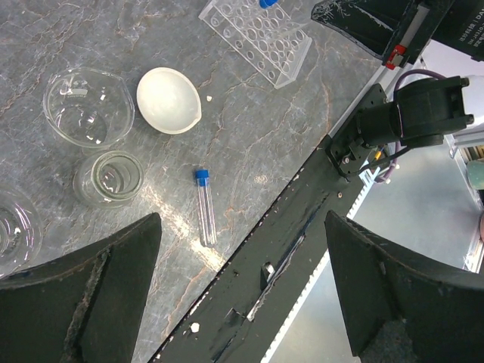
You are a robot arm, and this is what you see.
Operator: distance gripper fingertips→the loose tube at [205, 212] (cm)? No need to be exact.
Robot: 18
